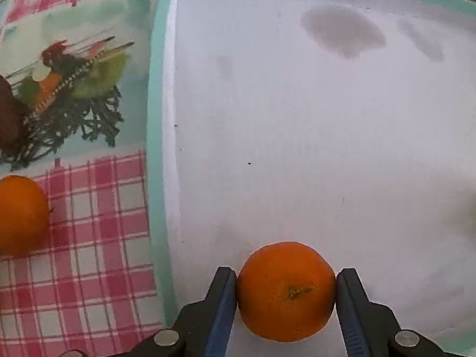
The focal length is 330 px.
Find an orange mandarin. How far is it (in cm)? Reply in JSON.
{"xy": [286, 297], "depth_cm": 10.7}
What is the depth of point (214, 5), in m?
0.18
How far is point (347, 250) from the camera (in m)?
0.15
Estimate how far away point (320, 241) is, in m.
0.15
